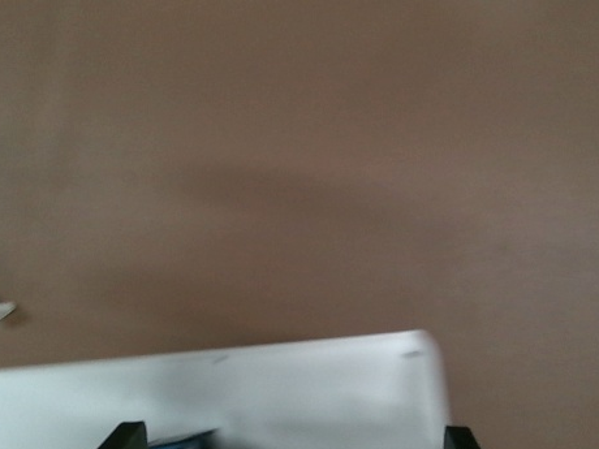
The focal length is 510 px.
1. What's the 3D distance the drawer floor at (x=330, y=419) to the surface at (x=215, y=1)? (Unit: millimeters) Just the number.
428
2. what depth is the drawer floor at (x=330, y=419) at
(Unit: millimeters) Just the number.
218
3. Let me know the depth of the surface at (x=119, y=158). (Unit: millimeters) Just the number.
505
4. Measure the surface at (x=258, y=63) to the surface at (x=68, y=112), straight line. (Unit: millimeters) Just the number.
202
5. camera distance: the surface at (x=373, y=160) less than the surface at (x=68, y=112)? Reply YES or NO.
YES.
